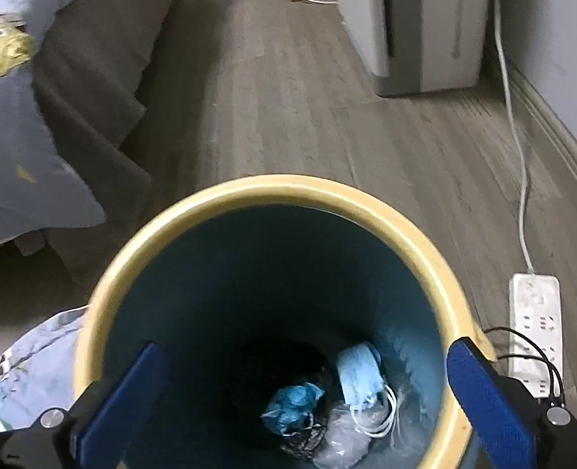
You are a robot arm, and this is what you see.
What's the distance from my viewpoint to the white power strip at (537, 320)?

About 36.2 centimetres from the camera.

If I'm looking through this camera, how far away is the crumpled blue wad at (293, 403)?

It's roughly 34.6 centimetres from the lens.

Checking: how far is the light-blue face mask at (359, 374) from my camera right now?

Its depth is about 37.2 centimetres.

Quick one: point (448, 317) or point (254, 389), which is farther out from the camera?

I'd go with point (254, 389).

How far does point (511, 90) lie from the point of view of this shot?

Point (511, 90) sits about 56.7 centimetres away.

